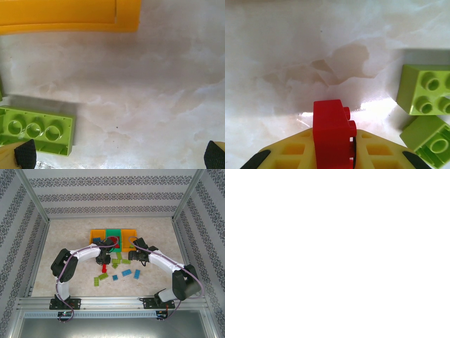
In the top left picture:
**Question:** If you measured straight from point (211, 50) to point (44, 81) with a ruler, what would you get?
**Answer:** Somewhere around 14.2 centimeters.

**Question:** I'm wondering how far point (90, 1) is from point (40, 2).
**Answer:** Somewhere around 3.2 centimeters.

**Question:** Compute the depth of point (78, 97) in camera coordinates.
**Answer:** It's about 16.6 centimeters away.

